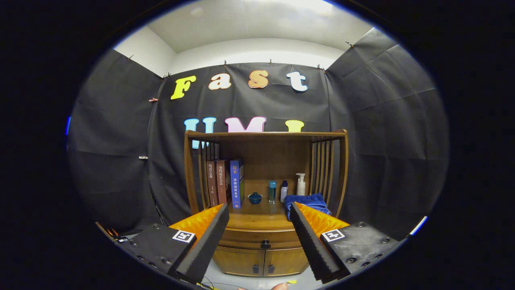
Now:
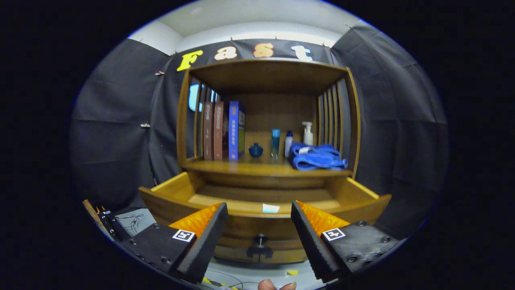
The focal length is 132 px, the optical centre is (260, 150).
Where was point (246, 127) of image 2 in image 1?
[244, 175]
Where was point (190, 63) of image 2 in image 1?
[184, 91]
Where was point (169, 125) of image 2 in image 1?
[167, 158]
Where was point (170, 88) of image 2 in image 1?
[165, 119]
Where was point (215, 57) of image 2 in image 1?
[209, 86]
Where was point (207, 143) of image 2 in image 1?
[213, 197]
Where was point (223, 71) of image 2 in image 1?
[222, 137]
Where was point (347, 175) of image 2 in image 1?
hidden
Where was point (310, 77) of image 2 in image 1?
[306, 138]
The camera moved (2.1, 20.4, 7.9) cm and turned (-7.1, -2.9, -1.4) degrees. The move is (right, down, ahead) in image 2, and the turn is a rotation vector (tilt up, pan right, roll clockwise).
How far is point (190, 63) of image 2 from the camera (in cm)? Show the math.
In image 1: (184, 91)
Lens distortion: too large to triangulate
Estimated depth ≈ 92.4 cm
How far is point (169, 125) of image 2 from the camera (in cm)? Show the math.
In image 1: (167, 158)
Lens distortion: too large to triangulate
Estimated depth ≈ 98.6 cm
